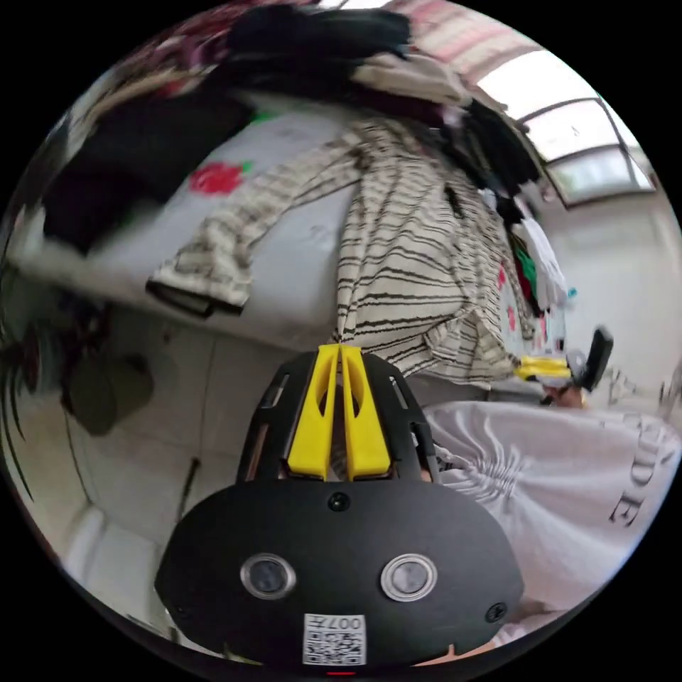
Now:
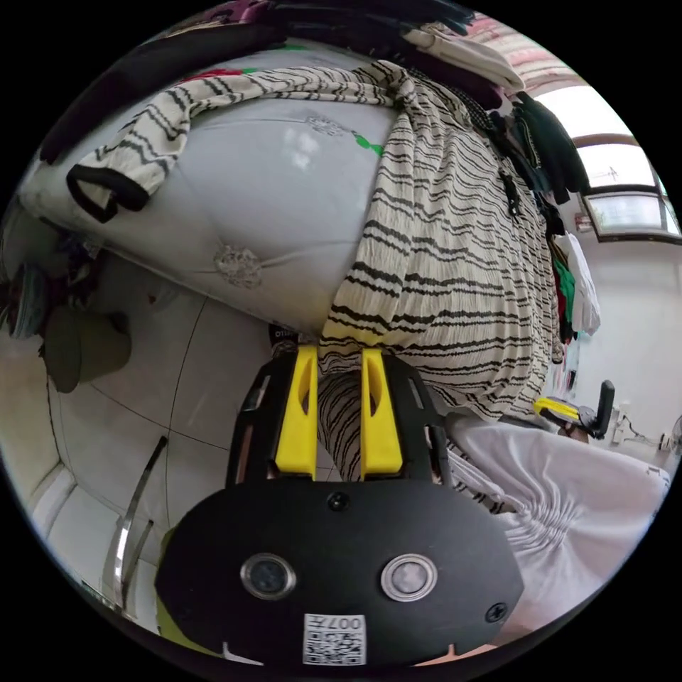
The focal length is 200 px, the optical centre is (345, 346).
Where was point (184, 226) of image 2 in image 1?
[257, 319]
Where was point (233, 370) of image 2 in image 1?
[251, 389]
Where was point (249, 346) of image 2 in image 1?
[261, 366]
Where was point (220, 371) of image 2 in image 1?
[240, 392]
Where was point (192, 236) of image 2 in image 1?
[263, 323]
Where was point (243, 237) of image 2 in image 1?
[293, 323]
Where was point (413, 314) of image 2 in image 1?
[382, 343]
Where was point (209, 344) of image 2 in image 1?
[226, 370]
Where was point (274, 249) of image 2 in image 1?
[310, 326]
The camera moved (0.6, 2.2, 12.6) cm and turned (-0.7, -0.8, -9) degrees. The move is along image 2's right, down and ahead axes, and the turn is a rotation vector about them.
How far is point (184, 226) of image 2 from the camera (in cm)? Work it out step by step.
In image 1: (257, 319)
Lens distortion: too large to triangulate
Depth ≈ 8.0 cm
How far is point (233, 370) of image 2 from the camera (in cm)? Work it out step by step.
In image 1: (251, 389)
Lens distortion: too large to triangulate
Depth ≈ 71.9 cm
